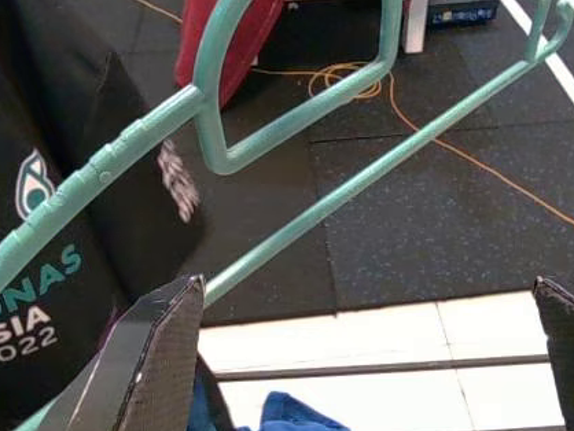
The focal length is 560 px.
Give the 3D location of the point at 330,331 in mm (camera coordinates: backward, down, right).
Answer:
(-920, 192, 73)

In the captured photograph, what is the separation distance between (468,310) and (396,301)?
124mm

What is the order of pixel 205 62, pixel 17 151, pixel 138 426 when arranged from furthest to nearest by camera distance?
pixel 17 151 > pixel 205 62 > pixel 138 426

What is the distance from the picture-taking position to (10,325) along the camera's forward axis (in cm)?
35.9

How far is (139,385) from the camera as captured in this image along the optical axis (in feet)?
0.256

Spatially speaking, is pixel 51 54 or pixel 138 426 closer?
pixel 138 426

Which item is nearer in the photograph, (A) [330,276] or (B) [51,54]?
(B) [51,54]

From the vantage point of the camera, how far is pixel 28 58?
312 millimetres

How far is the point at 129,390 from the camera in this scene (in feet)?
0.251

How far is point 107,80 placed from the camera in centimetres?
33.7

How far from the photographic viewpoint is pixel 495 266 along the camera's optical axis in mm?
976

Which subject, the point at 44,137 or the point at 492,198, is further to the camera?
the point at 492,198

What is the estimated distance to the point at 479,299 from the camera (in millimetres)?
936

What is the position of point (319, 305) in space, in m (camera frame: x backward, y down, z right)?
(-0.954, 0.154, 0.057)

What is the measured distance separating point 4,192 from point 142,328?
0.865 feet

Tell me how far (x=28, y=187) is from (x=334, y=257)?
0.736m

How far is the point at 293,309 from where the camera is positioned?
0.951 m

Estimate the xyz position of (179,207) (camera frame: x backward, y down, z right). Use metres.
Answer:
(-0.418, -0.006, -0.079)

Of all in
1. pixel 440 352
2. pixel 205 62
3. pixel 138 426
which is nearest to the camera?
pixel 138 426

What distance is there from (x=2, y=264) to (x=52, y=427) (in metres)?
0.119

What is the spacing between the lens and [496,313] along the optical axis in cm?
91.6

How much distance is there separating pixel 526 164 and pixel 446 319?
16.86 inches

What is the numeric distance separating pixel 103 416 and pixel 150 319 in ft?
0.061
